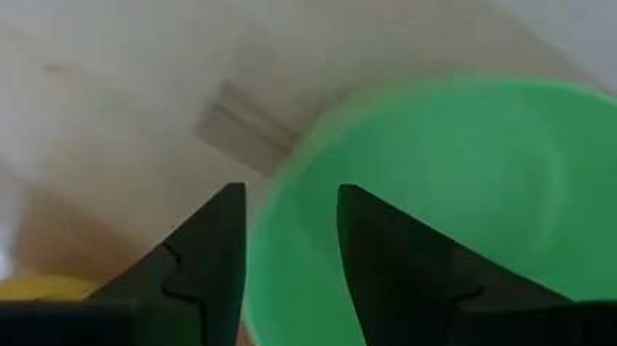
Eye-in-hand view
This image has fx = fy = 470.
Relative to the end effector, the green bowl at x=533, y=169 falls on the right.
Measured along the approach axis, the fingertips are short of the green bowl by 39 millimeters.
